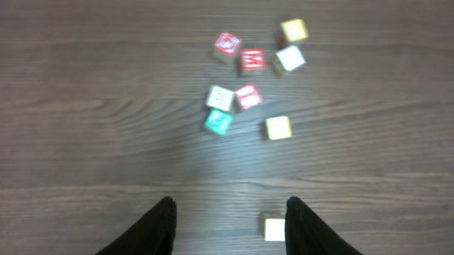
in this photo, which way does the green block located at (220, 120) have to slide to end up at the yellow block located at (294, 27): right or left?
Right
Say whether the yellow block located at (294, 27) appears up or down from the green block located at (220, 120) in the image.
Up
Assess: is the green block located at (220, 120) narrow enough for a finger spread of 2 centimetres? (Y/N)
N
